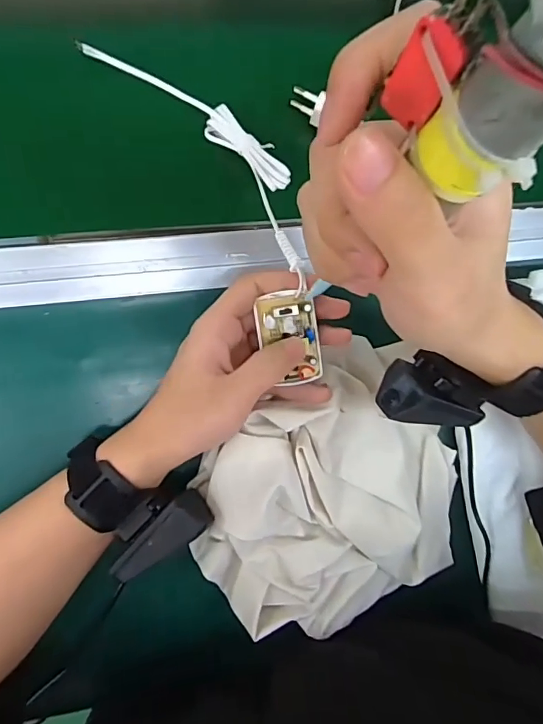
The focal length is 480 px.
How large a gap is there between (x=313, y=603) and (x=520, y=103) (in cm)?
32.8

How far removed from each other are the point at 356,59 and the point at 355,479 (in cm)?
27.0

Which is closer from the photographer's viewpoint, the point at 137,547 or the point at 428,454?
the point at 137,547

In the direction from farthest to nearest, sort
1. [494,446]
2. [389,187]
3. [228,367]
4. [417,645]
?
[494,446] → [417,645] → [228,367] → [389,187]

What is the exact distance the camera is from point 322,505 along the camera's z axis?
330mm

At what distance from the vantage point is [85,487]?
28.5 centimetres

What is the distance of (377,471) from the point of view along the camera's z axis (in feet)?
1.13

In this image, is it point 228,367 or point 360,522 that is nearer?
point 228,367

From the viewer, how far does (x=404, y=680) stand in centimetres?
32.8

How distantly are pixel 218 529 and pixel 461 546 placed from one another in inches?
8.04

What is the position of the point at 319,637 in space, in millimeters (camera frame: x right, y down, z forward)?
(35, 198, 346)

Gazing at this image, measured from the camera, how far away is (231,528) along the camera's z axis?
316mm

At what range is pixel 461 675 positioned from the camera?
0.31 m

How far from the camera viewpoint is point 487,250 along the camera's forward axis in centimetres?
16.5

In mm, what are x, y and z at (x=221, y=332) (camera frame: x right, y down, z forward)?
(-30, -18, 292)

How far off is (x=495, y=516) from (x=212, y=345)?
0.25 meters

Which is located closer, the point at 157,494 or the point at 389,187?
the point at 389,187

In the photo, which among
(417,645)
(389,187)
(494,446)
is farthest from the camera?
(494,446)

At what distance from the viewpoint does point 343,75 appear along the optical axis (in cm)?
14.2

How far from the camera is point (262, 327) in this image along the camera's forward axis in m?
0.31

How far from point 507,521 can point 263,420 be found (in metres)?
0.20

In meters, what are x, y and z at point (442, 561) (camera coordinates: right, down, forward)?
(0.136, 0.158, 0.382)

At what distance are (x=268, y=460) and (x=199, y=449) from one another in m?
0.05
